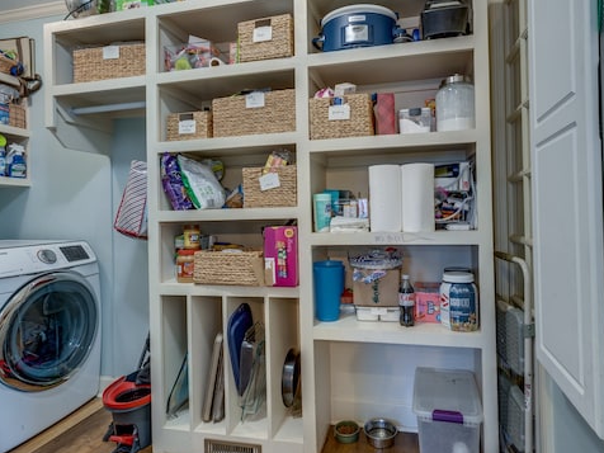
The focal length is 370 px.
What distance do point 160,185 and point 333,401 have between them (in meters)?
1.44

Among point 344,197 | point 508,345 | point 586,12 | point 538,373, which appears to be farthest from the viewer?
point 344,197

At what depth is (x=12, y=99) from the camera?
8.30 ft

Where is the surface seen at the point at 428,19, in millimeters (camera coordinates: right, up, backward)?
(497, 812, -1382)

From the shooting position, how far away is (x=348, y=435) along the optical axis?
1842 mm

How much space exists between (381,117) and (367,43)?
1.01 ft

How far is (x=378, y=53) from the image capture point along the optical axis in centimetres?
148

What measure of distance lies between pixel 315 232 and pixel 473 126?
79 centimetres

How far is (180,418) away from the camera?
6.28 feet

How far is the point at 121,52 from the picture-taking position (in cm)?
187

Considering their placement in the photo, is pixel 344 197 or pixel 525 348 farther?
pixel 344 197

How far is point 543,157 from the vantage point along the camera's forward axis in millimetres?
964

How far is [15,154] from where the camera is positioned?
2548mm

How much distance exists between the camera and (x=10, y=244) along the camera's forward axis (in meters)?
2.23

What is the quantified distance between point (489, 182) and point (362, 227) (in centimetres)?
54

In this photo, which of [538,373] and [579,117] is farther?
[538,373]

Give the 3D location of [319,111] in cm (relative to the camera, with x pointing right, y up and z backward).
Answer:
(8, 50, -157)

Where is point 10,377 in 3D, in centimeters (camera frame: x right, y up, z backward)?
(-143, -74, -196)

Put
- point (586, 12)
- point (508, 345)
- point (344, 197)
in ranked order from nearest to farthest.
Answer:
point (586, 12)
point (508, 345)
point (344, 197)

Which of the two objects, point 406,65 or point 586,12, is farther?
point 406,65

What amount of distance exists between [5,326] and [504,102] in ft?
8.67

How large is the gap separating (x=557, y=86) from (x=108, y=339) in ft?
8.94

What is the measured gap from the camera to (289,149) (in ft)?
6.00
